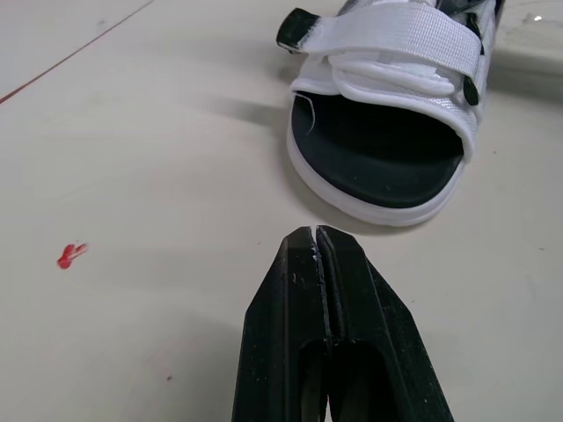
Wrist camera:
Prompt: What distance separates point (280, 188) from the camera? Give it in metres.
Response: Around 0.171 m.

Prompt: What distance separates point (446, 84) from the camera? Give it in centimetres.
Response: About 14.9 cm from the camera.

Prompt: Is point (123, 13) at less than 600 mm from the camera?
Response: yes

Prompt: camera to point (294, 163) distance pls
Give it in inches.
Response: Its depth is about 7.0 in.

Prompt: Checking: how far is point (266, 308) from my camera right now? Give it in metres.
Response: Somewhere near 0.065 m.

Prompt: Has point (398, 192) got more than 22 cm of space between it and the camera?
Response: no

